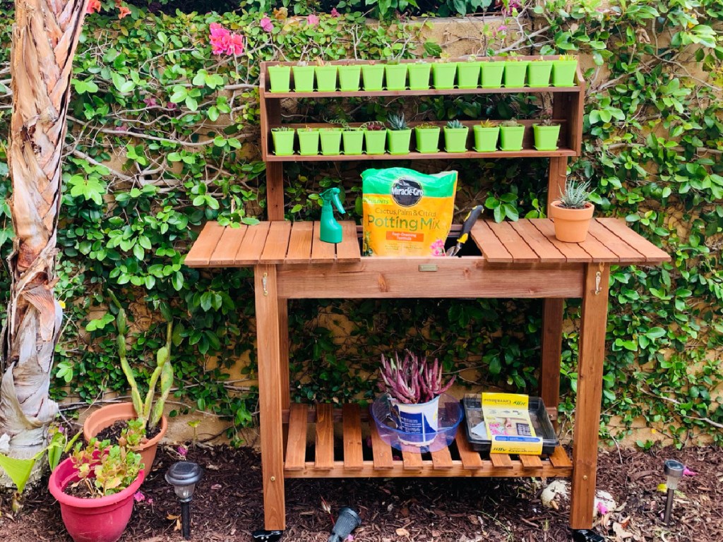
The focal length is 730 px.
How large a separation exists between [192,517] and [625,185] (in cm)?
227

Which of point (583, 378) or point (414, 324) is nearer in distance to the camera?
point (583, 378)

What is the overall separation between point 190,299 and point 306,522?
103 cm

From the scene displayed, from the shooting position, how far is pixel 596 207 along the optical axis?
312 centimetres

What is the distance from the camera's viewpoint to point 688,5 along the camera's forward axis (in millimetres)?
2793

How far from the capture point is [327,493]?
120 inches

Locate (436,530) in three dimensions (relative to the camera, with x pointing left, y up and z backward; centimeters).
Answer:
(-30, -102, -285)

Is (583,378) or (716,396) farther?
(716,396)

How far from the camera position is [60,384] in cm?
325

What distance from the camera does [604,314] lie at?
103 inches

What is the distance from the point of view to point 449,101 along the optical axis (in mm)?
2969

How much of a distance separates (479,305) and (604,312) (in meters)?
0.66

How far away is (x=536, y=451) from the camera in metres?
2.78

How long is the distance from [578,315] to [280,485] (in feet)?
4.86

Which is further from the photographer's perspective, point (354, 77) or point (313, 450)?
point (313, 450)

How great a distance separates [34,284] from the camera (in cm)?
270

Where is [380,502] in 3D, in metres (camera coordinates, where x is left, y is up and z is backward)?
(-0.08, -0.96, -3.01)

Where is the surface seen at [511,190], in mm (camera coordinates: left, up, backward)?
(-631, 340, -3051)

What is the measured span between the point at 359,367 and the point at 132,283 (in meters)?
1.05

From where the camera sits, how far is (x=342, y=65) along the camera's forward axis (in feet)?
9.12

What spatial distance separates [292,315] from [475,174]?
1.00m
